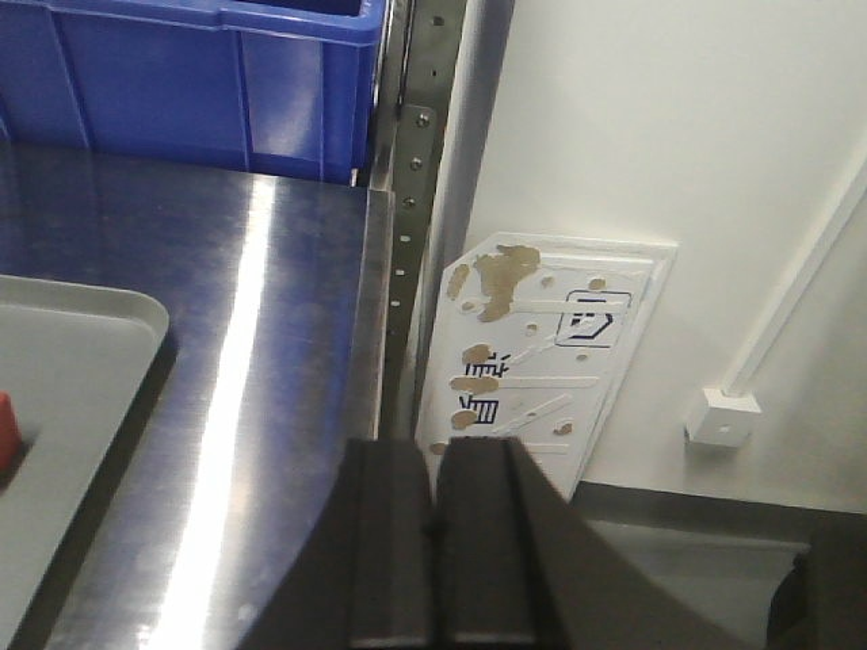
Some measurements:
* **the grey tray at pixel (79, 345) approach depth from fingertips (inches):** 9.8
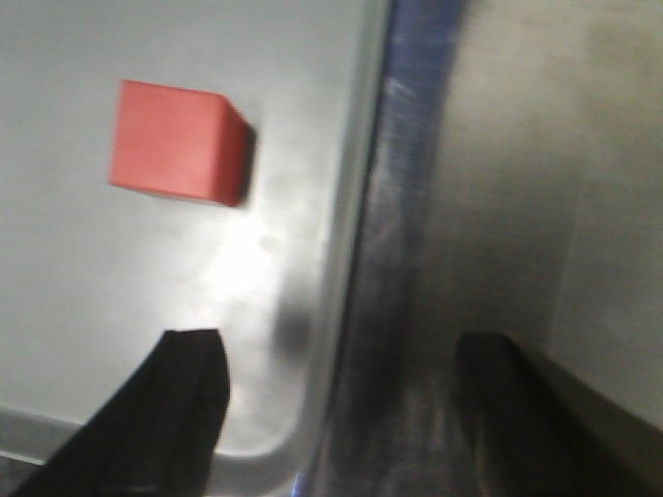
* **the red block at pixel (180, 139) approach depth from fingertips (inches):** 2.5
